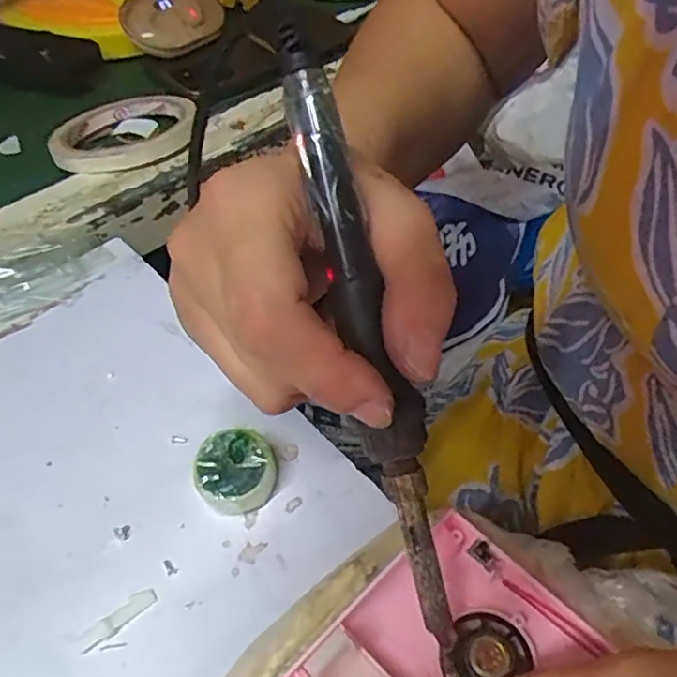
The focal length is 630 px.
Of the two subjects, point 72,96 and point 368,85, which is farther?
point 72,96

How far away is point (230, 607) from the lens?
0.802 feet

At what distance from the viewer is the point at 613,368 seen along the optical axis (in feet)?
0.931

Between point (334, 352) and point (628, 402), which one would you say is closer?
point (334, 352)

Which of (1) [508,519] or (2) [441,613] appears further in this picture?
(1) [508,519]

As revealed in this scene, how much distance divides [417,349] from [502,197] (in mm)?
466

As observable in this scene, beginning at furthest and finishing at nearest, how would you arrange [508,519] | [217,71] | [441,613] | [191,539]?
[217,71] > [508,519] > [191,539] > [441,613]

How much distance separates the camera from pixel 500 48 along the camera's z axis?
351 millimetres

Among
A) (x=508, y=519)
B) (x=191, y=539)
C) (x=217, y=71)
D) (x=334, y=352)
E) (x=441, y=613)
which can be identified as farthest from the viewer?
(x=217, y=71)

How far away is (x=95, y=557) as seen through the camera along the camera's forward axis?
25.6cm

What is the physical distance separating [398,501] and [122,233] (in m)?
0.283

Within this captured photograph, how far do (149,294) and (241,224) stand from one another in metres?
0.196

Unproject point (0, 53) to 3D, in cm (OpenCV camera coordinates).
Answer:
(-26.5, -22.3, 49.7)

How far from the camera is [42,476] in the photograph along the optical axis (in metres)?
0.280

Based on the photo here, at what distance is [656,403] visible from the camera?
0.865 feet

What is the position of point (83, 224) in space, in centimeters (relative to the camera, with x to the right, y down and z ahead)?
(-15.1, -6.7, 37.5)

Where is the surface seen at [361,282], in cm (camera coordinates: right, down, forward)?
(0.7, -1.6, 18.1)

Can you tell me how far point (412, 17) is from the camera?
1.108 ft

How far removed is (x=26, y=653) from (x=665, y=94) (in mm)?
283

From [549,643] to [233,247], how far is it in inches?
6.33

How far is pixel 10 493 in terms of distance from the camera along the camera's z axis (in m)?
0.275

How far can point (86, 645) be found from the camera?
0.767ft

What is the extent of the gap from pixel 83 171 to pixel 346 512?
10.77 inches
